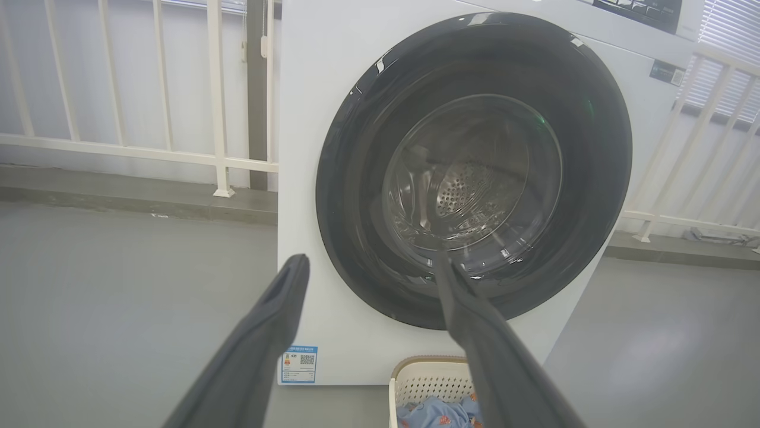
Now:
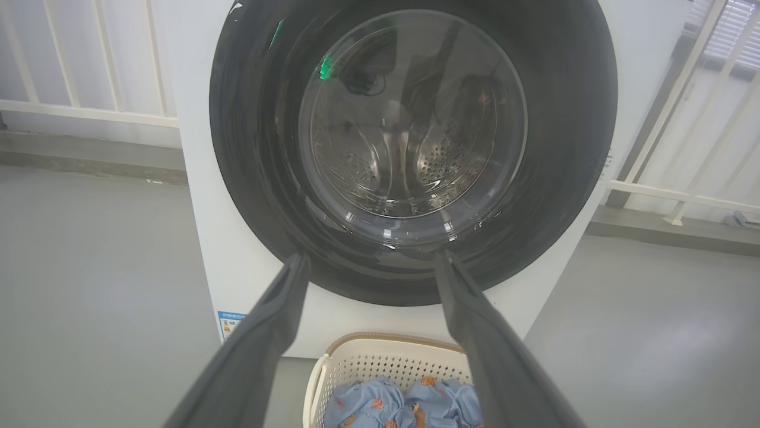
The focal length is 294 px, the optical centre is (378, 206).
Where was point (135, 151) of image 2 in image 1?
[136, 185]
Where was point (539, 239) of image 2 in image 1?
[574, 263]
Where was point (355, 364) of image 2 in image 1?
[409, 386]
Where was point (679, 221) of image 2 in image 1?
[647, 238]
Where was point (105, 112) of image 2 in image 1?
[108, 146]
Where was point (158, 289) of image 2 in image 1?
[191, 329]
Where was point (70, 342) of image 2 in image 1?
[111, 390]
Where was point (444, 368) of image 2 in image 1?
hidden
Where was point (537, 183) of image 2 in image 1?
[571, 218]
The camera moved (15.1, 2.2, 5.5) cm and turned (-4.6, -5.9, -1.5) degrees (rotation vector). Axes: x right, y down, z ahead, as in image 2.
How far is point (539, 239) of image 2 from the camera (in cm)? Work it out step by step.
In image 1: (574, 263)
Lens distortion: small
With the camera's turn undone = (574, 263) rotated by (4.6, 5.9, 1.5) degrees = (617, 248)
Shift in x = 617 − 539 = 78 px
Pixels from centre = 617 − 378 = 239 px
Depth = (focal length × move right − pixels from centre × move ahead) ÷ shift = (294 × 15.1 − 239 × 5.5) ÷ 78 = (4439.4 − 1314.5) ÷ 78 = 3124.9 ÷ 78 = 40.1 cm
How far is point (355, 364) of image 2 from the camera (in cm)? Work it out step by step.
In image 1: (409, 386)
Lens distortion: small
With the camera's turn undone = (409, 386) rotated by (4.6, 5.9, 1.5) degrees = (434, 358)
Shift in x = 434 − 355 = 79 px
Pixels from centre = 434 − 378 = 56 px
Depth = (focal length × move right − pixels from centre × move ahead) ÷ shift = (294 × 15.1 − 56 × 5.5) ÷ 79 = (4439.4 − 308) ÷ 79 = 4131.4 ÷ 79 = 52.3 cm
